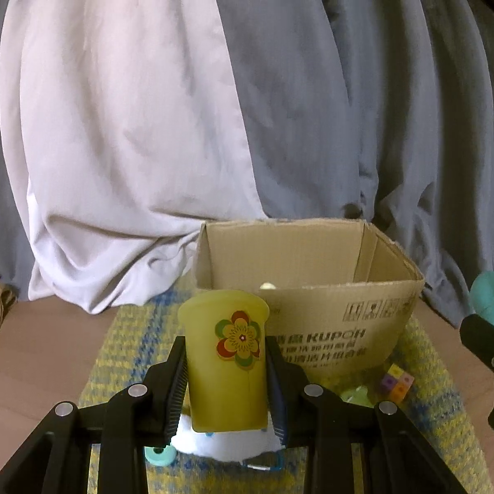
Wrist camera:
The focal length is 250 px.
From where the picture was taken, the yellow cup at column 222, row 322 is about 99 mm away.
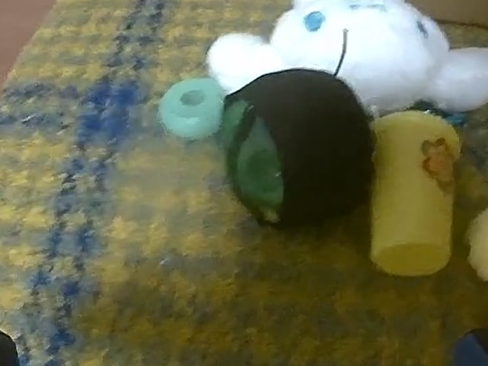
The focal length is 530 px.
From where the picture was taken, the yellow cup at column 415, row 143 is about 197 mm away.
